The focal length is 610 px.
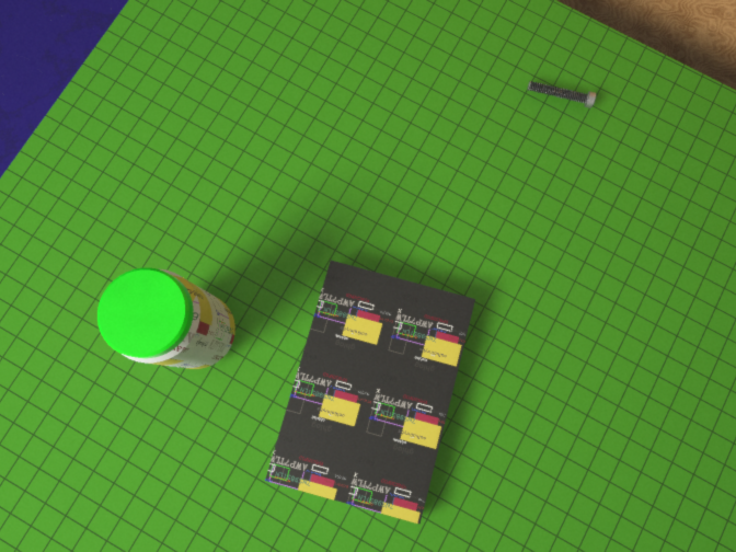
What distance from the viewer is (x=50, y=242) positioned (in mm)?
587

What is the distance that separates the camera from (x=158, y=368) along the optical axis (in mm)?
563

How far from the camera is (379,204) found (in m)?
0.59

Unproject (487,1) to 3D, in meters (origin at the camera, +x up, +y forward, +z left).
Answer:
(0.284, 0.629, -0.124)

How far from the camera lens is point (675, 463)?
1.767ft

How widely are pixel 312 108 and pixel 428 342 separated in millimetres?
259

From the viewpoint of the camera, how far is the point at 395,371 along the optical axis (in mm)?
531

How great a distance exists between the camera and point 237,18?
0.63 meters

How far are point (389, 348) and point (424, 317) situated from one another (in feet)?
0.14

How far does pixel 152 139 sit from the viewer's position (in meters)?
0.60

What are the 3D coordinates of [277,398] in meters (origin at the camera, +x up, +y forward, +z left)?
(-0.111, 0.556, 0.081)

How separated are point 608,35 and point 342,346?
418 mm

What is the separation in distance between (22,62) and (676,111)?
133.7 centimetres

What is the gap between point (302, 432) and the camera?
0.52 m

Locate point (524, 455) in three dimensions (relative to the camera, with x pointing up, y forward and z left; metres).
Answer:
(-0.161, 0.542, -0.140)

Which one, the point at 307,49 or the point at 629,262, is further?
the point at 307,49

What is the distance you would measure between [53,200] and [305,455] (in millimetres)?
341

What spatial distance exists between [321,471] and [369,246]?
0.678ft

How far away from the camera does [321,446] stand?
1.708 ft
